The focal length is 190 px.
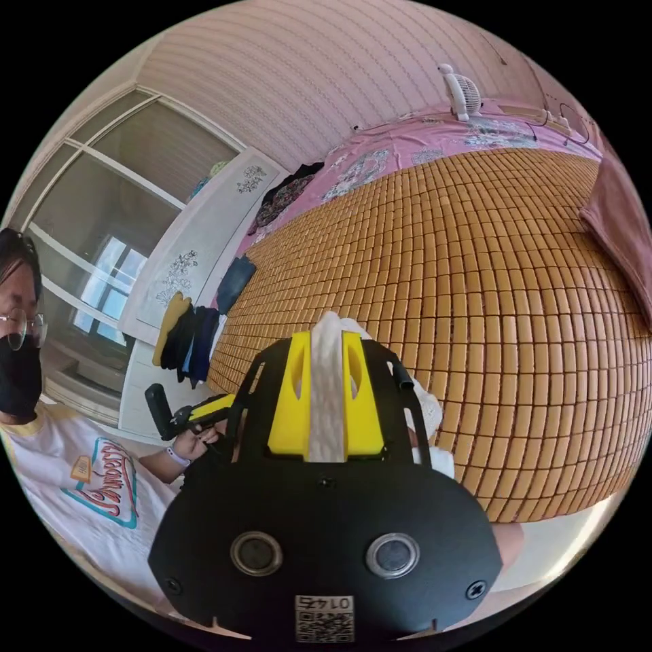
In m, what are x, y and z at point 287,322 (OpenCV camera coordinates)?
(-0.100, -0.032, 0.475)

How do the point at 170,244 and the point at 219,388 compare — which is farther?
the point at 170,244

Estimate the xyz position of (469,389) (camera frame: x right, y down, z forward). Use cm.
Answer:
(17.3, 6.6, 18.5)

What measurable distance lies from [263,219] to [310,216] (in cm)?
59.6

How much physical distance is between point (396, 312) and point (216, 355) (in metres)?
0.74

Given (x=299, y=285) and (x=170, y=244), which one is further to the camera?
(x=170, y=244)

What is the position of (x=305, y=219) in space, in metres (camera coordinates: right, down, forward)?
(-0.086, -0.459, 0.676)

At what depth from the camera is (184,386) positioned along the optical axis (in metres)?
0.92

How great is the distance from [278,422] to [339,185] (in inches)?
34.07

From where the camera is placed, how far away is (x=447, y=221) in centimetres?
27.7

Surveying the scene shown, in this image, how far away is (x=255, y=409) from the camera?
0.07 m

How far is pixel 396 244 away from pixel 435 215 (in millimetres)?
105

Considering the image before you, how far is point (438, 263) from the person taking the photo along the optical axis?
0.27m

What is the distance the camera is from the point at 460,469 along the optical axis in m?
0.15

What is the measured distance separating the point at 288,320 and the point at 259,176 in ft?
5.16

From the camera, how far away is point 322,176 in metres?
0.83

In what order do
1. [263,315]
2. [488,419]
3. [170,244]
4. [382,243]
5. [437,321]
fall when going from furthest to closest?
[170,244] > [263,315] > [382,243] > [437,321] > [488,419]

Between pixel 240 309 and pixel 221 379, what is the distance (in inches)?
11.38

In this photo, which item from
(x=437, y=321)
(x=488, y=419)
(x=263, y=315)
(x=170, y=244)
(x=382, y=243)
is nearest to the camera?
(x=488, y=419)

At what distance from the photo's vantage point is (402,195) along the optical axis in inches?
15.04

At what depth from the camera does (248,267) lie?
2.581 feet

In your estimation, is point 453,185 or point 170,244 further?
point 170,244

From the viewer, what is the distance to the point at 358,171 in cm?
60.3
